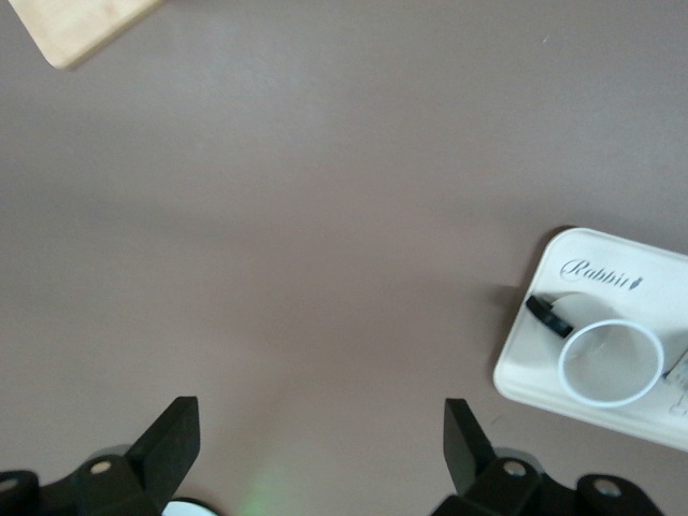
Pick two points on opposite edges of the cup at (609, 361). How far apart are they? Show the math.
Physical size ≈ 12.0 cm
Edges: (580, 294), (628, 403)
Apparent size = √((628 − 580)² + (403 − 294)²) = 119 px
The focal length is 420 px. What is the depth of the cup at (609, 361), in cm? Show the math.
Distance = focal length × physical size ÷ apparent size = 420 × 12.0 ÷ 119 = 42.4 cm
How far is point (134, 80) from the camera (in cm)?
46.7
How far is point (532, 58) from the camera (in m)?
0.415
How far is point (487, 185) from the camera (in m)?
0.454
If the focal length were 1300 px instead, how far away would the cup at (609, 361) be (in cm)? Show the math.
Distance = focal length × physical size ÷ apparent size = 1300 × 12.0 ÷ 119 = 131.1 cm
